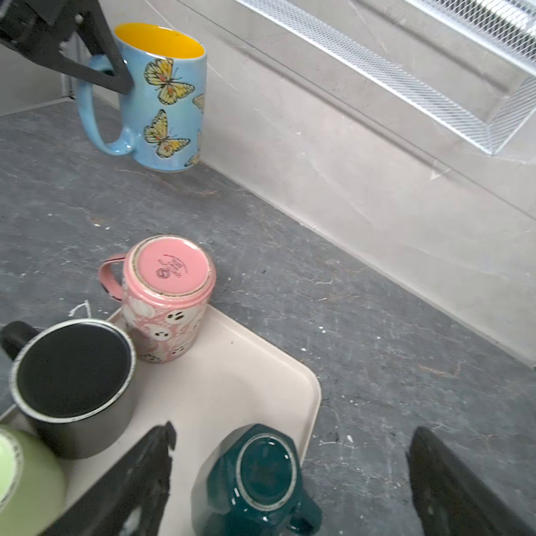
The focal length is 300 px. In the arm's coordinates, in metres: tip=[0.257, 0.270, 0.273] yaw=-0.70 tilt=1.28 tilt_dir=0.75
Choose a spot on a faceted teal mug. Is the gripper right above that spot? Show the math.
Faceted teal mug: pixel (253, 479)
Where the gripper would land: below the image
Error right in the image ≈ 0.032 m
Error up in the image ≈ 0.022 m
Image right, in the arm's axes = (cos(yaw), sin(yaw)) = (cos(-0.70), sin(-0.70)) = (0.765, -0.644)
Image up, in the arm's axes = (-sin(yaw), cos(yaw)) = (0.644, 0.765)
Move = error right × image right + error up × image up = 0.032 × (0.765, -0.644) + 0.022 × (0.644, 0.765) = (0.039, -0.004) m
Goal = tip + move = (0.257, 0.270) + (0.039, -0.004) = (0.296, 0.266) m
Distance to move = √(0.039² + (-0.004)²) = 0.039 m
Lined up (within 0.02 m)? 0.039 ≥ 0.02, so no
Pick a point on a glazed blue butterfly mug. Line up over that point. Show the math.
Glazed blue butterfly mug: pixel (165, 98)
Where the gripper would land: below the image
Error right in the image ≈ -0.111 m
Error up in the image ≈ 0.282 m
Image right, in the arm's axes = (cos(yaw), sin(yaw)) = (cos(-0.70), sin(-0.70)) = (0.765, -0.644)
Image up, in the arm's axes = (-sin(yaw), cos(yaw)) = (0.644, 0.765)
Move = error right × image right + error up × image up = -0.111 × (0.765, -0.644) + 0.282 × (0.644, 0.765) = (0.097, 0.287) m
Goal = tip + move = (0.257, 0.270) + (0.097, 0.287) = (0.354, 0.557) m
Distance to move = √(0.097² + 0.287²) = 0.303 m
Lined up before moving (within 0.02 m)? 0.303 ≥ 0.02, so no
